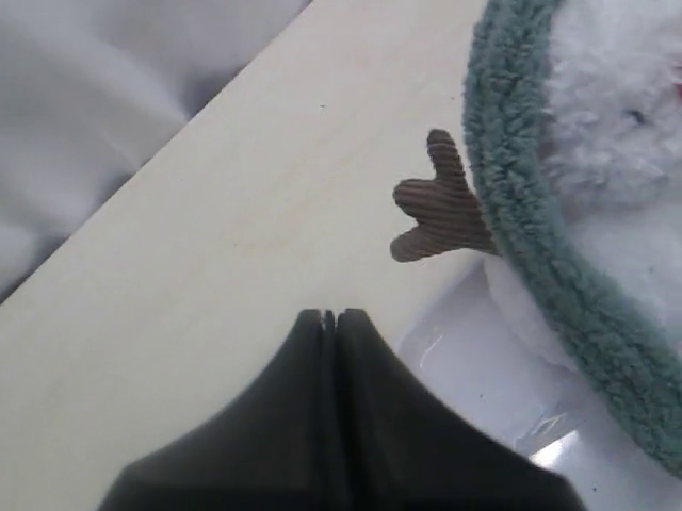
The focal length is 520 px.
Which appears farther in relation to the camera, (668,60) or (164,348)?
(164,348)

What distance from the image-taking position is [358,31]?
0.481 m

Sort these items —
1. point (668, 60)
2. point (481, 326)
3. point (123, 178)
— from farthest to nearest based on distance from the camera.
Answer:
point (123, 178) > point (481, 326) > point (668, 60)

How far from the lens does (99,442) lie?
37.8cm

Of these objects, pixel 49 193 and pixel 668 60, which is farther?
pixel 49 193

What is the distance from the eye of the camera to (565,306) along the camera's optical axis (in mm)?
190

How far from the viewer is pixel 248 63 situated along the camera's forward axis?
523mm

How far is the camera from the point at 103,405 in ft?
1.287

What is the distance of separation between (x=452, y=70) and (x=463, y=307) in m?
0.196

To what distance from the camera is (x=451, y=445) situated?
0.211ft

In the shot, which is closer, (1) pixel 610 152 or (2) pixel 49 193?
(1) pixel 610 152

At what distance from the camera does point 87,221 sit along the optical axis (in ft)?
1.613

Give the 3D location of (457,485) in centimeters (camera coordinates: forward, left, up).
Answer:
(5.3, -1.2, -2.5)

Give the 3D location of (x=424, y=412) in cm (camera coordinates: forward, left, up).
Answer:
(7.5, -1.2, -2.6)

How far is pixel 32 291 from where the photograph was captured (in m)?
0.474

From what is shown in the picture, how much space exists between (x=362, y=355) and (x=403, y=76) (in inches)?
14.88

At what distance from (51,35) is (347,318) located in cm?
39.3

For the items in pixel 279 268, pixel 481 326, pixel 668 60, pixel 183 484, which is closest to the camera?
pixel 183 484

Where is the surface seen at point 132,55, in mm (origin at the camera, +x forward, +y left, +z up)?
(446, 174, 148)

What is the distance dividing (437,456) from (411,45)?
43.3cm

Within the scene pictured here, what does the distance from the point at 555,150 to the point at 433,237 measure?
0.217 ft

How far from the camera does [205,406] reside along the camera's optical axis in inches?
14.28

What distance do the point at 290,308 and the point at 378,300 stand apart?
0.215ft
